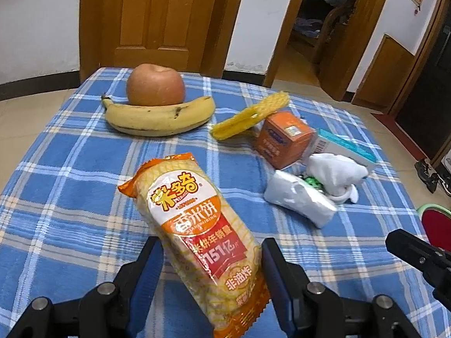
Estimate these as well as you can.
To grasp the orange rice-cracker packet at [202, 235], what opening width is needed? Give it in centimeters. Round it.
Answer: Approximately 4 centimeters.
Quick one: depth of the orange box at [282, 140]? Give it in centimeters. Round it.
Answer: Approximately 25 centimeters.
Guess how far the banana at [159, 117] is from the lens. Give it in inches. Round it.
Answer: Approximately 10 inches.
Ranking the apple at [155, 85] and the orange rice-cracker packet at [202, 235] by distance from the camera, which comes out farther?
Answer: The apple.
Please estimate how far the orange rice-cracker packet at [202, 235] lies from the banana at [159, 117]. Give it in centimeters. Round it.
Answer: Approximately 18 centimeters.
